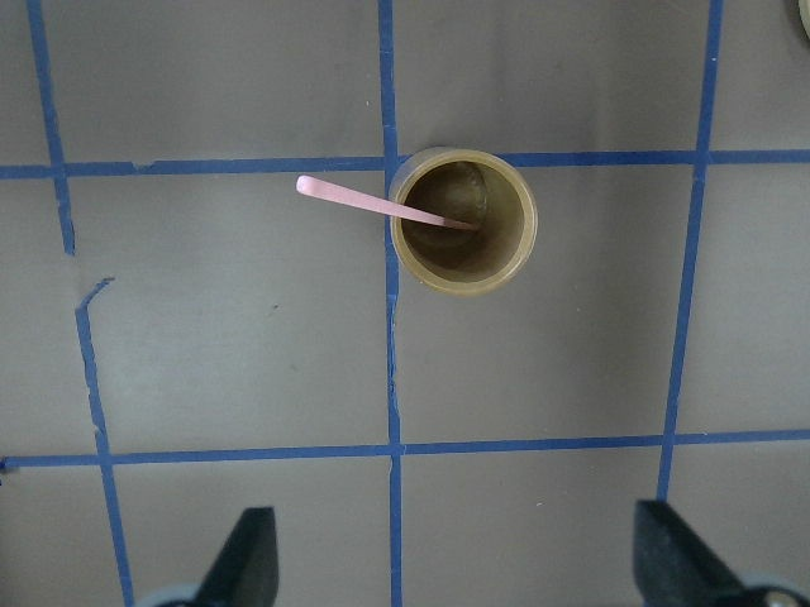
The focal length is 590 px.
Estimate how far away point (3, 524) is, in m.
0.506
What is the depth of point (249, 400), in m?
0.483
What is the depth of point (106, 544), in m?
0.514
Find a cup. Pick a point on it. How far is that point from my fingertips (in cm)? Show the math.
Where the fingertips would meet: pixel (450, 515), depth ≈ 16.0 cm
Cup: pixel (468, 186), depth ≈ 42.8 cm
Ahead = object depth − fingertip depth = 42.8 − 16.0 = 26.8 cm
Right of the fingertips ≈ 3.3 cm
Down from the fingertips ≈ -14.3 cm
Total distance = √(ahead² + right² + down²) = √(26.8² + 3.3² + (-14.3)²) = 30.6 cm
